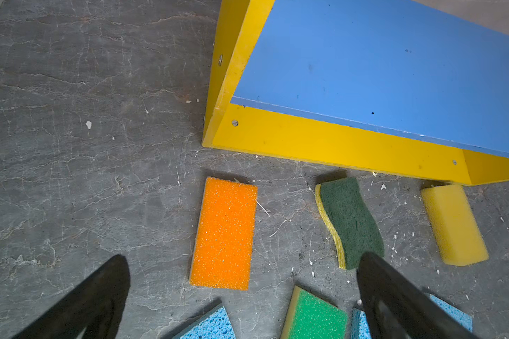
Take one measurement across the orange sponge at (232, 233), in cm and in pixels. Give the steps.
Actual span ≈ 6.9 cm
Edges: (197, 230), (253, 236)
Span in pixels = √((253 - 197)² + (236 - 230)²) = 56 px
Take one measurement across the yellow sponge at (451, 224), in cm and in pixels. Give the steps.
Actual span ≈ 6.9 cm
Edges: (432, 231), (474, 217)
Span in pixels = √((474 - 432)² + (231 - 217)²) = 44 px
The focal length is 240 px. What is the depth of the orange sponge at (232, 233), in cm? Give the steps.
Depth = focal length × actual span / span in pixels = 240 × 6.9 / 56 = 29.6 cm
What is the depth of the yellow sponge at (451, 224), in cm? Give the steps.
Depth = focal length × actual span / span in pixels = 240 × 6.9 / 44 = 37.6 cm
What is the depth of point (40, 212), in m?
0.26
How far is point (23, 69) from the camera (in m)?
0.31
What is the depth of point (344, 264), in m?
0.32
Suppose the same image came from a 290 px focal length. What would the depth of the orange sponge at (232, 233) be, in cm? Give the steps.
Depth = focal length × actual span / span in pixels = 290 × 6.9 / 56 = 35.7 cm
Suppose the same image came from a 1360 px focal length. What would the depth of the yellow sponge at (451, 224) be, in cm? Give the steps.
Depth = focal length × actual span / span in pixels = 1360 × 6.9 / 44 = 213.3 cm
